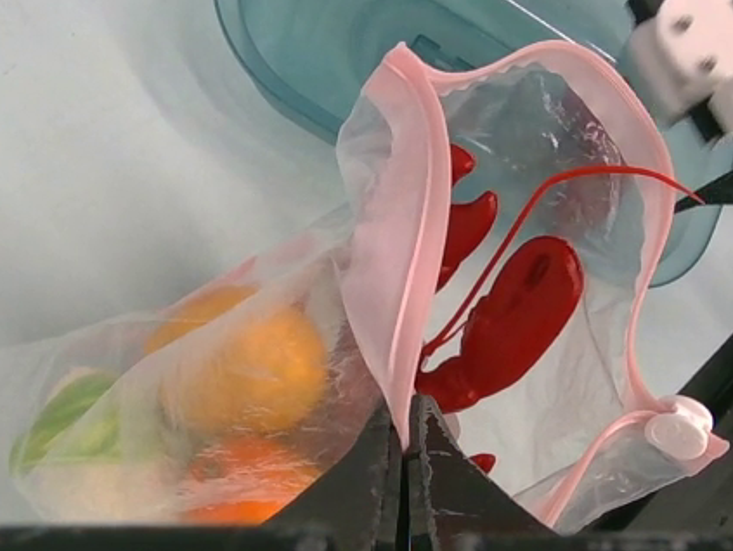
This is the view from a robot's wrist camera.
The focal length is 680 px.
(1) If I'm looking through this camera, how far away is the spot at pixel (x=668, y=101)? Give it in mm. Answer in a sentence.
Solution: In this image, the depth of the spot at pixel (x=668, y=101) is roughly 284 mm.
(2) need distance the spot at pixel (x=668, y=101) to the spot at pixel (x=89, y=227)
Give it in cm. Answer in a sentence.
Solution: The direct distance between the spot at pixel (x=668, y=101) and the spot at pixel (x=89, y=227) works out to 31.5 cm.
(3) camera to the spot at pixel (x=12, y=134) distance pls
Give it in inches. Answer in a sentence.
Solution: Along the camera's viewing axis, the spot at pixel (x=12, y=134) is 15.8 in out.
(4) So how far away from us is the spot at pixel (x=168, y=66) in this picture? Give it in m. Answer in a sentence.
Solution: Measured from the camera, the spot at pixel (x=168, y=66) is 0.440 m away.
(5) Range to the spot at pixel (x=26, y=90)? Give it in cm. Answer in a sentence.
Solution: The spot at pixel (x=26, y=90) appears at a camera distance of 41.0 cm.
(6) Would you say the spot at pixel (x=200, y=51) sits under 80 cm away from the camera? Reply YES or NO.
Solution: YES
